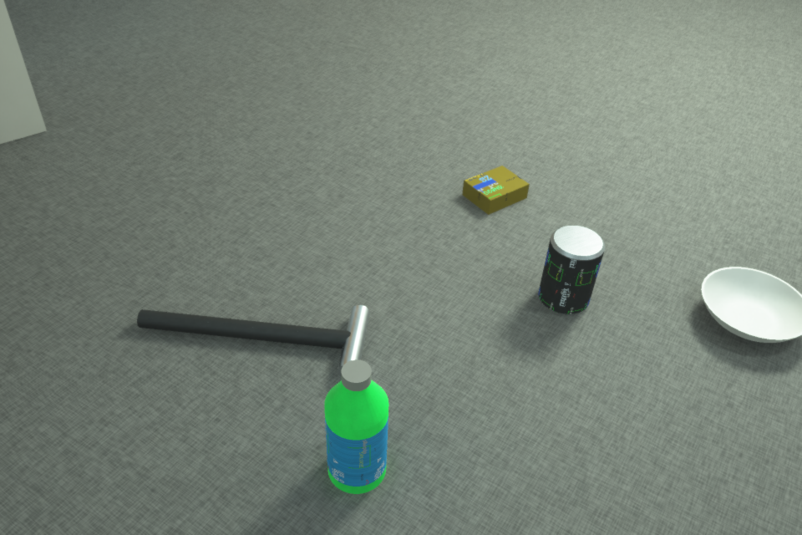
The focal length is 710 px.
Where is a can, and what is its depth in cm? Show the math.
Location: (571, 269)
Edges: (560, 312), (581, 226)
Span in the image = sqrt((581 - 560)^2 + (312 - 226)^2) = 89 px
Real span: about 12.5 cm
Distance from the camera = focal length * real span / span in the image = 710 * 12.5 / 89 = 99.7 cm
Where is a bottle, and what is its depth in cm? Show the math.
Location: (357, 430)
Edges: (325, 426), (387, 426)
Span in the image = 387 - 325 = 62 px
Real span: about 6.3 cm
Distance from the camera = focal length * real span / span in the image = 710 * 6.3 / 62 = 72.1 cm
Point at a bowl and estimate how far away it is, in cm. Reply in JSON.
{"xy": [753, 304], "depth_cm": 104.0}
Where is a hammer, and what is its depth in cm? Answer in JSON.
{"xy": [267, 330], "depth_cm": 93.8}
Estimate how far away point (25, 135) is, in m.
1.313
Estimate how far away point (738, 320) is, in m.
1.013
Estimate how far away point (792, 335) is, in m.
0.968
